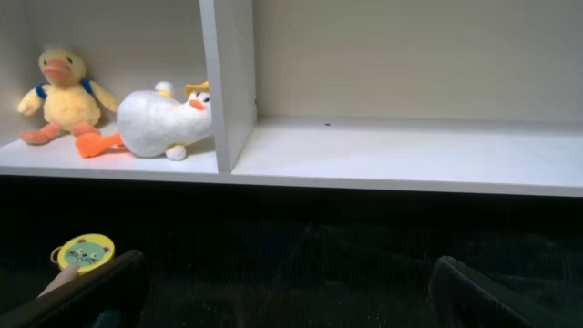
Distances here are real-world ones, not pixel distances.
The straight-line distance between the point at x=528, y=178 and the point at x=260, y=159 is 11in.
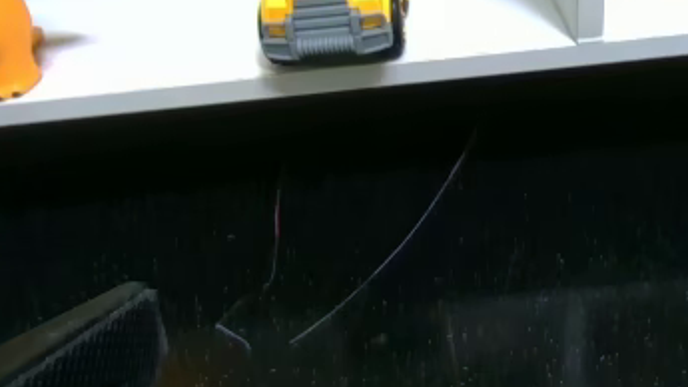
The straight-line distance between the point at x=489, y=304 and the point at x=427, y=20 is 6in.
